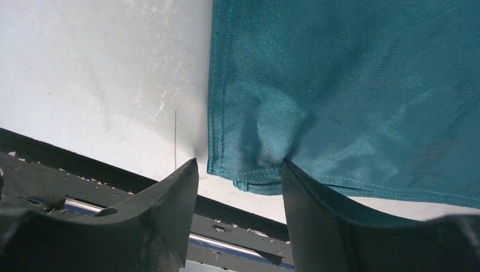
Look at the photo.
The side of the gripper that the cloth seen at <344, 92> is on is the right.
